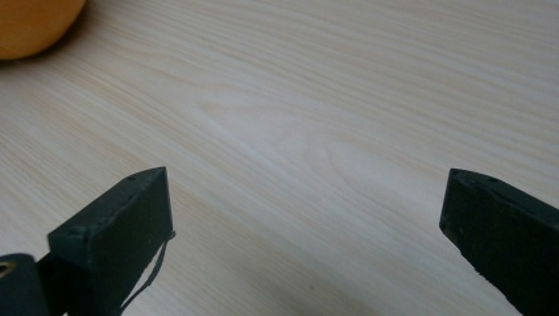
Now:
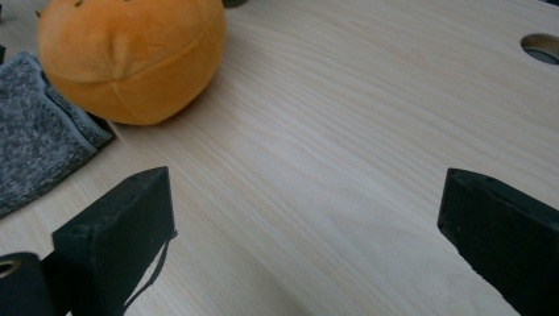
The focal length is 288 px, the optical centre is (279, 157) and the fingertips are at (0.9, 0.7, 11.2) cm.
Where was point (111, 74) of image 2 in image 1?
out of view
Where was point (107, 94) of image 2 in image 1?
out of view
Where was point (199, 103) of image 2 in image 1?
[74, 36]
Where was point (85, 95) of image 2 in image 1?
out of view
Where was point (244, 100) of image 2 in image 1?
[131, 32]
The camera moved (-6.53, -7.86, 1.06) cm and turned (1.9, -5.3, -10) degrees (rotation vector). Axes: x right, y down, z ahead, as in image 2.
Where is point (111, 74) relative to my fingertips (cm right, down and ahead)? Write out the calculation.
Match in image 1: out of view, so can't triangulate
Depth ≈ 16.9 cm
Right of the camera = (x - centre x) * depth / focal length = (111 - 279) * 16.9 / 288 = -9.9 cm
Down from the camera = (y - centre y) * depth / focal length = (74 - 157) * 16.9 / 288 = -4.9 cm
Offset = (right, down, depth) - fingertips = (-9.9, -4.9, 16.9) - (0.9, 0.7, 11.2) = (-10.8, -5.6, 5.7) cm
Between the fingers? no
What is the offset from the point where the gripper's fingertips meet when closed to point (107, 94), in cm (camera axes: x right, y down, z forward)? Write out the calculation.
Match in image 1: out of view, so can't triangulate
Depth ≈ 17.8 cm
Right of the camera = (x - centre x) * depth / focal length = (107 - 279) * 17.8 / 288 = -10.6 cm
Down from the camera = (y - centre y) * depth / focal length = (94 - 157) * 17.8 / 288 = -3.9 cm
Offset = (right, down, depth) - fingertips = (-10.6, -3.9, 17.8) - (0.9, 0.7, 11.2) = (-11.5, -4.6, 6.6) cm
Between the fingers? no
